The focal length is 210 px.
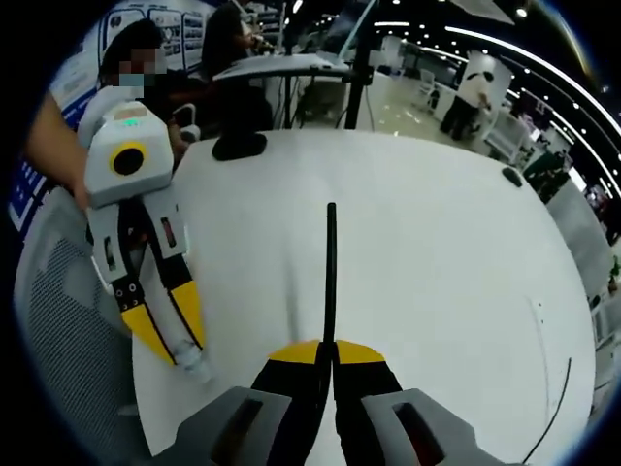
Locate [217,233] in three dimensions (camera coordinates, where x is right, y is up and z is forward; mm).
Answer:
(-121, 9, 223)

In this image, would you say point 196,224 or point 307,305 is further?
point 196,224

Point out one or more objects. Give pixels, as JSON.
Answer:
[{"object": "thin black cable", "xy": [329, 267]}]

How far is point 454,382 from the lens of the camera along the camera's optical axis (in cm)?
14.4

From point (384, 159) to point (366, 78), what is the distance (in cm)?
26.7

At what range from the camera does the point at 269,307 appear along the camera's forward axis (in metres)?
0.183

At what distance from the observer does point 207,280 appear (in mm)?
189

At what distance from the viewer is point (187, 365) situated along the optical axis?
10.1 cm

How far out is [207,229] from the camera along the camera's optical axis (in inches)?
8.87

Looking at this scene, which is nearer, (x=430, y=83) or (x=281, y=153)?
(x=281, y=153)

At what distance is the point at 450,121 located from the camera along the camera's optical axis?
2446 mm

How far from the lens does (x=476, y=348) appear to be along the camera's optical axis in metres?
0.166

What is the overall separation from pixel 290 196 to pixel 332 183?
66mm

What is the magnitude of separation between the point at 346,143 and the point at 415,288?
0.301 meters

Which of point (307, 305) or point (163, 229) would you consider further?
point (307, 305)

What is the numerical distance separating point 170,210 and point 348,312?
183mm

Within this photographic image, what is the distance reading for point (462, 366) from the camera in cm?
15.5

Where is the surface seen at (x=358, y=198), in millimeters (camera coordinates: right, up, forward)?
(55, 60, 280)
